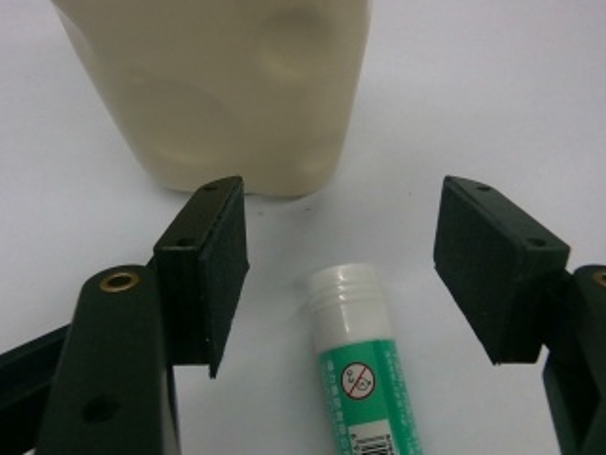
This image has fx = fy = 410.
Query: Please estimate how far the green-and-white tube at (358, 361) lies from the spot at pixel (213, 145). Answer in millimeters. No need to be exact. Answer in a sentence.
Result: Measured point to point, the green-and-white tube at (358, 361) and the spot at pixel (213, 145) are 84 millimetres apart.
Query: Find the real distance, not the image one, between the spot at pixel (534, 186) and the spot at pixel (144, 101). Answer in millimeters. No need to be exact. Answer in a sentence.
Result: The 3D distance between the spot at pixel (534, 186) and the spot at pixel (144, 101) comes to 162 millimetres.
Query: how far away is the green-and-white tube at (358, 361) from the camera in this shot
Answer in millimeters. No need to be exact. Answer in a sentence.
Result: Looking through the camera, the green-and-white tube at (358, 361) is about 120 millimetres away.
Query: Camera distance of the spot at pixel (478, 423)? Answer in millimeters. No need to be exact. Answer in a sentence.
Result: In this image, the depth of the spot at pixel (478, 423) is roughly 135 millimetres.
Query: distance from camera to the spot at pixel (213, 145)? Answer in millimeters. No need to be exact. Answer in a sentence.
Result: Looking through the camera, the spot at pixel (213, 145) is about 140 millimetres away.
